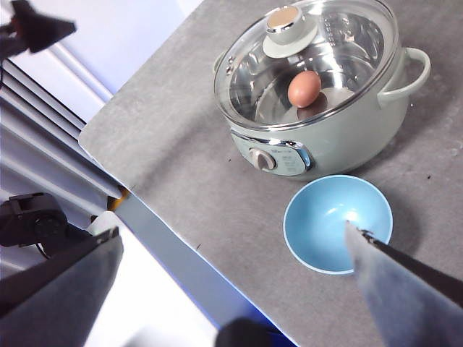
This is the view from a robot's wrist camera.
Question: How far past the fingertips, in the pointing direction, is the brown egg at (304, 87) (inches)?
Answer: 14.0 in ahead.

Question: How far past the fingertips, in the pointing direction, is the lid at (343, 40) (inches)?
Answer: 15.3 in ahead.

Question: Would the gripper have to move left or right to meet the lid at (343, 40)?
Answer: Right for the lid at (343, 40).

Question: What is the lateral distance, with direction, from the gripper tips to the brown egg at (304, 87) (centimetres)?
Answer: Best guess: 9.6 cm right.

